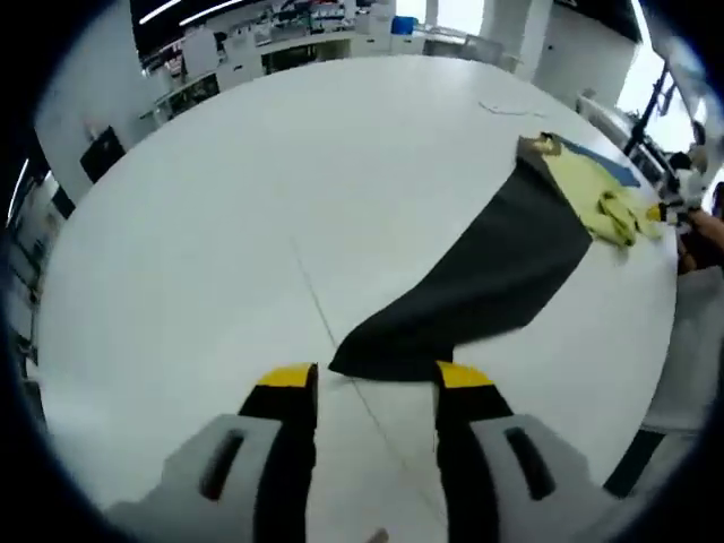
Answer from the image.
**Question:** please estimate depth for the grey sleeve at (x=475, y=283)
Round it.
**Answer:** 19 cm

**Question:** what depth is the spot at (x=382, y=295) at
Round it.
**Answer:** 19 cm

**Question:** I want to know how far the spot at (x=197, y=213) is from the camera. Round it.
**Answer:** 25 cm

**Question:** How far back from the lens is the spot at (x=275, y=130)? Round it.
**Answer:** 33 cm

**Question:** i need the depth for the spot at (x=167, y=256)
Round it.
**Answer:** 21 cm

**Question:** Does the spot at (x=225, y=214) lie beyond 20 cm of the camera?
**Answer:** yes

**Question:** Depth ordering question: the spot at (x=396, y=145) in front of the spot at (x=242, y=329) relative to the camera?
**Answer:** no

